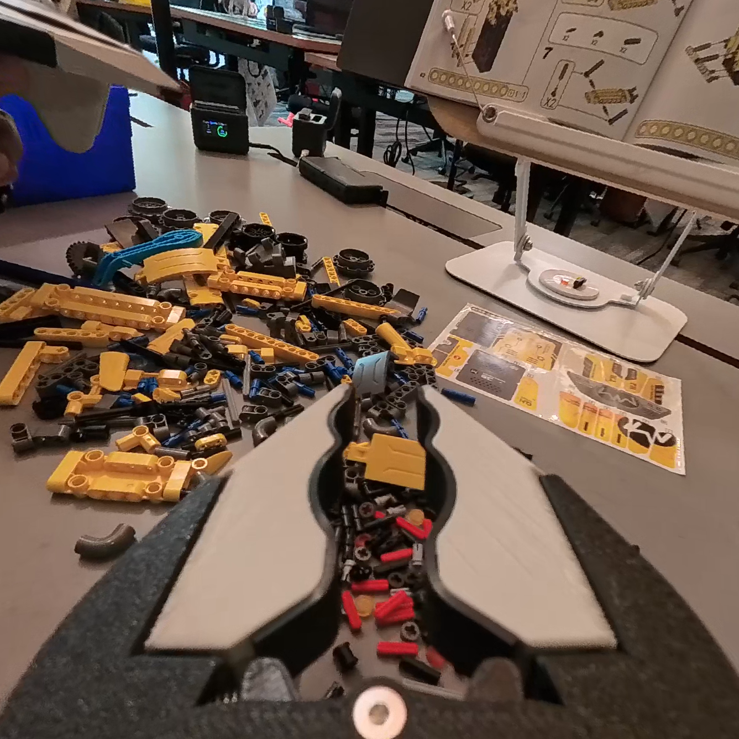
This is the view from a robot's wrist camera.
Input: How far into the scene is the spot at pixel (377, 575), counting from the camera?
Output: 18.4 cm
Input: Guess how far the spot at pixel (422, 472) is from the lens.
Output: 22.0 cm
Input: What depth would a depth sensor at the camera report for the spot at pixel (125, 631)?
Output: 6.2 cm
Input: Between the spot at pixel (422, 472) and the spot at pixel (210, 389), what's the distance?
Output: 13.5 cm
